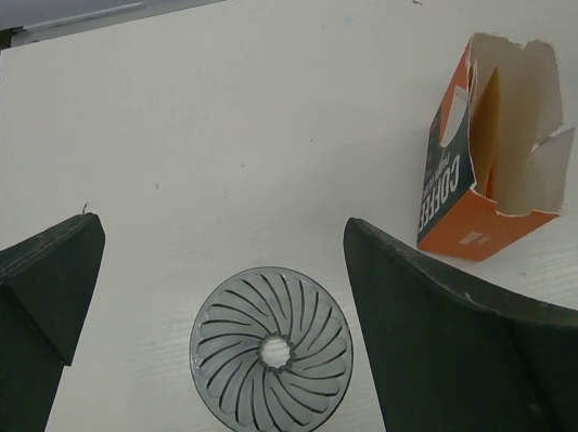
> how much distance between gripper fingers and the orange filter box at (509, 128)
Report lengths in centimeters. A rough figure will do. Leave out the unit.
27
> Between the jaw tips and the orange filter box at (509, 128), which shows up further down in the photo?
the jaw tips
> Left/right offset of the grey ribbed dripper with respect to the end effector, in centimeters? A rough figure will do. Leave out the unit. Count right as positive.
+3
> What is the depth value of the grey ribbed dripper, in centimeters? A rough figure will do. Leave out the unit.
36
